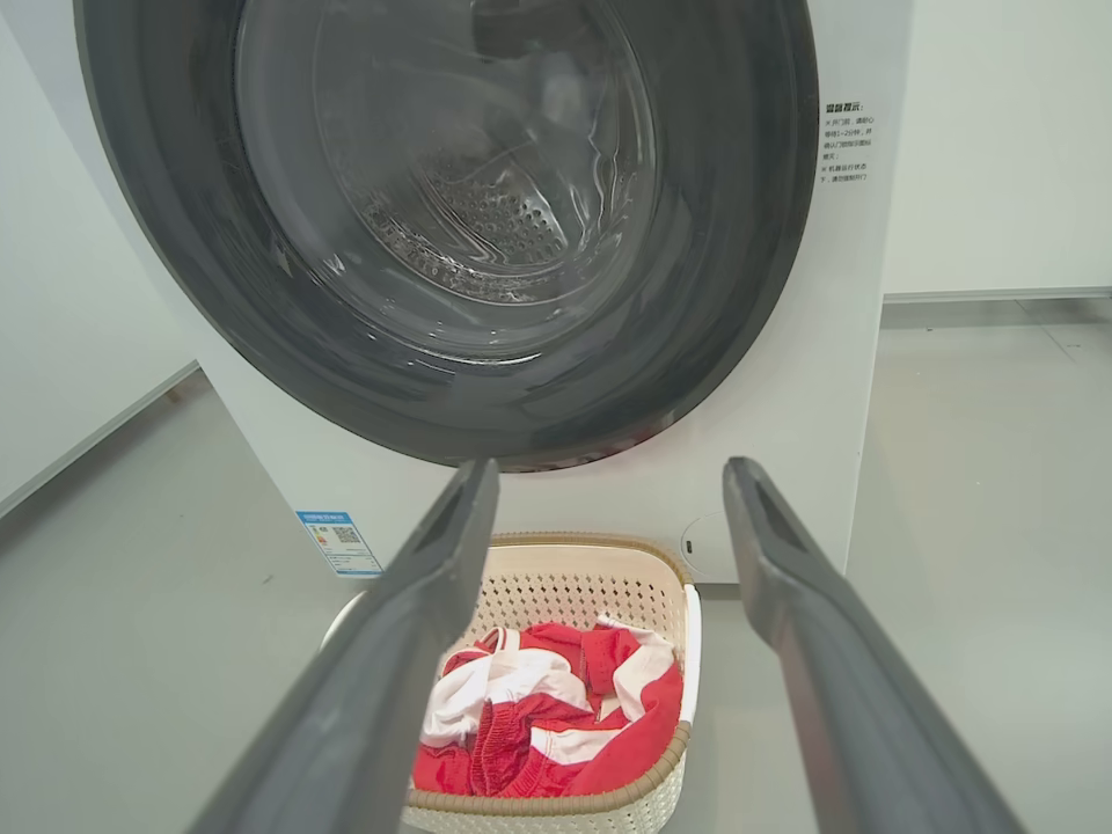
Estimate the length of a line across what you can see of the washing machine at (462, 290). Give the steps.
Real size ≈ 61.2 cm
Edge pixels: (159, 290), (880, 290)
Apparent size = 880 - 159 = 721 px
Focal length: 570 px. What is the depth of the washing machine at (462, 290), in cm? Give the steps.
Depth = focal length × real size / apparent size = 570 × 61.2 / 721 = 48.4 cm
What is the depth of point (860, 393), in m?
0.49
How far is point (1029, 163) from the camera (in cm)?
89.4
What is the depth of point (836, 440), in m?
0.52
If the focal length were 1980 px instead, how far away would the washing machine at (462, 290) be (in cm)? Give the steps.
Depth = focal length × real size / apparent size = 1980 × 61.2 / 721 = 168.1 cm
